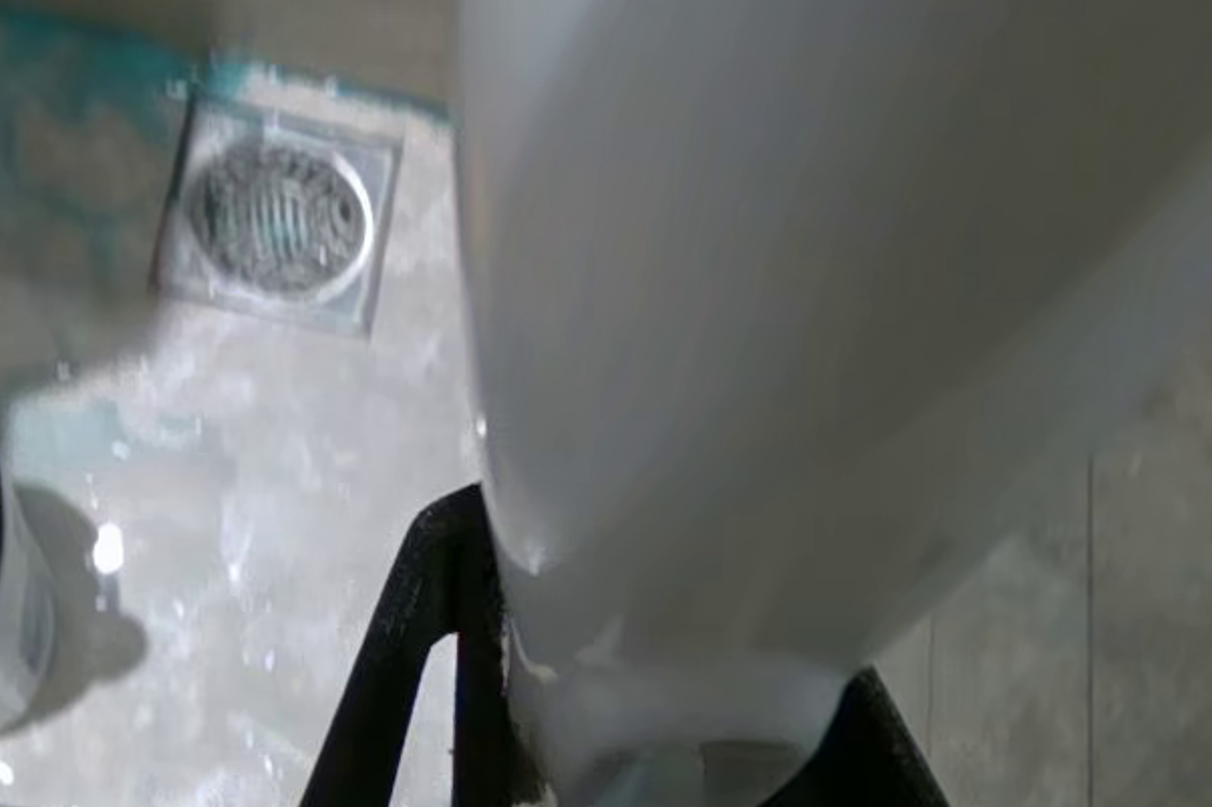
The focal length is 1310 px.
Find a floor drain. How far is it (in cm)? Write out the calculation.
Location: (272, 226)
Endpoints: (175, 192), (381, 239)
Size in pixels = sqrt((381 - 175)^2 + (239 - 192)^2) = 211 px
Physical size: about 9.7 cm
Depth = focal length * physical size / size in pixels = 1310 * 9.7 / 211 = 60.2 cm
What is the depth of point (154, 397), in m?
0.570
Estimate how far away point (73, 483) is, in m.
0.552
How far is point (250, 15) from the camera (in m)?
0.596
